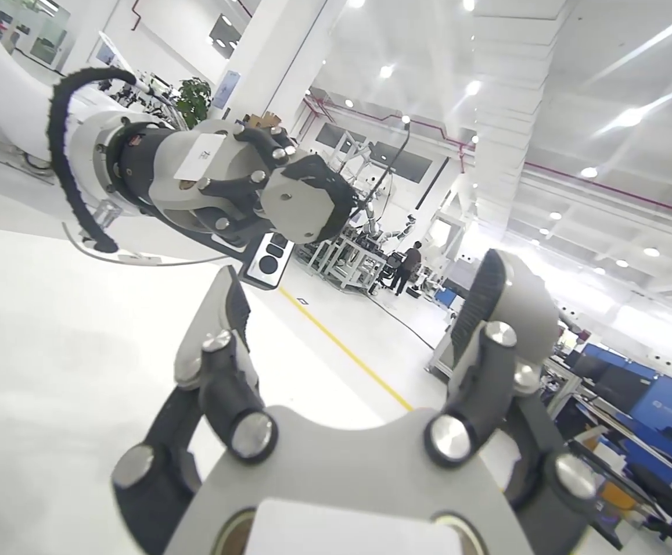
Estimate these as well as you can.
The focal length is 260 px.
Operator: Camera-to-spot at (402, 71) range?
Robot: Roughly 5.65 metres
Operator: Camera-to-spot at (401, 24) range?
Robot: Roughly 4.80 metres
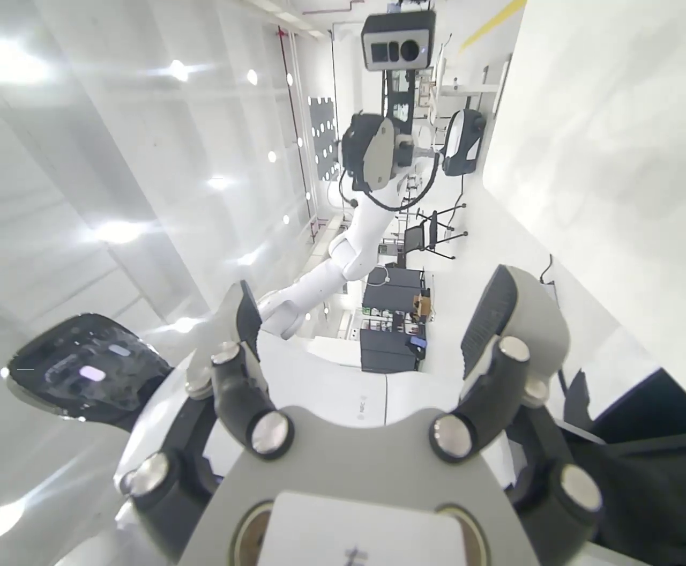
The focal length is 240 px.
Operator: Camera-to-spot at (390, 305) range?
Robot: Roughly 5.62 metres
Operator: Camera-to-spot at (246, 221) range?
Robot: Roughly 5.65 metres
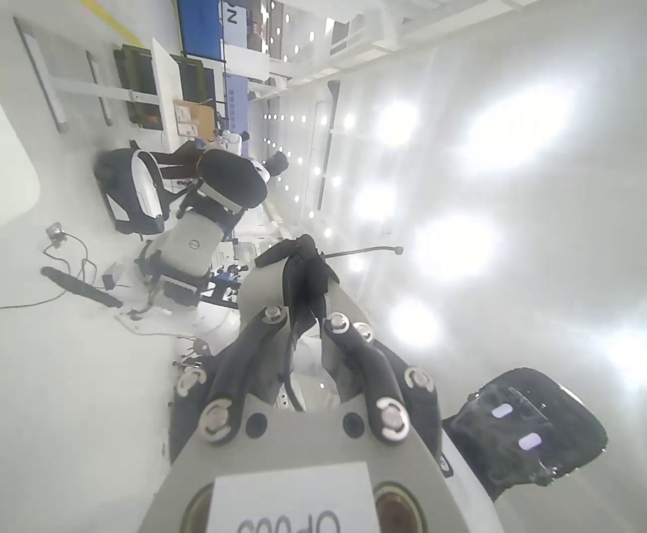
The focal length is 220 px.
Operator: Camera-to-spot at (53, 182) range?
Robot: Roughly 1.31 metres
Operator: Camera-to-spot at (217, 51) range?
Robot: Roughly 5.01 metres
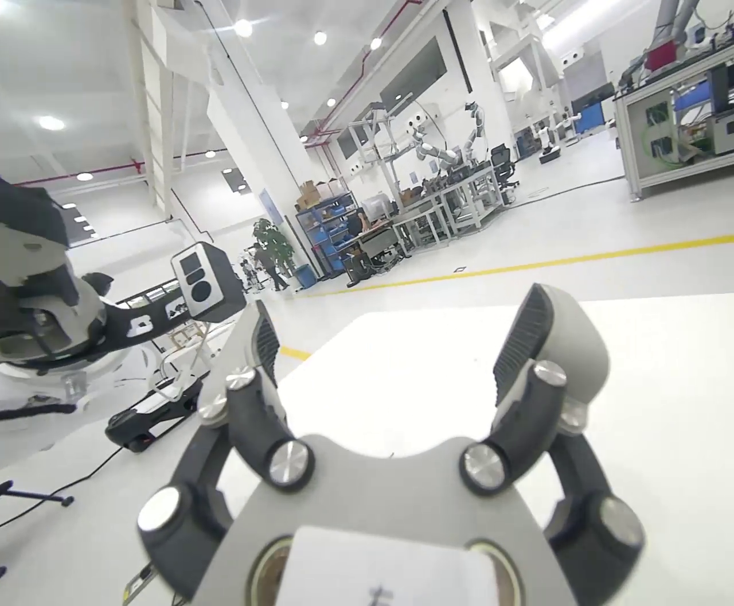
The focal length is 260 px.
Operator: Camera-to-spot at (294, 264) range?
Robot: Roughly 6.17 metres
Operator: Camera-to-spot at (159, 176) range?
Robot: Roughly 6.09 metres
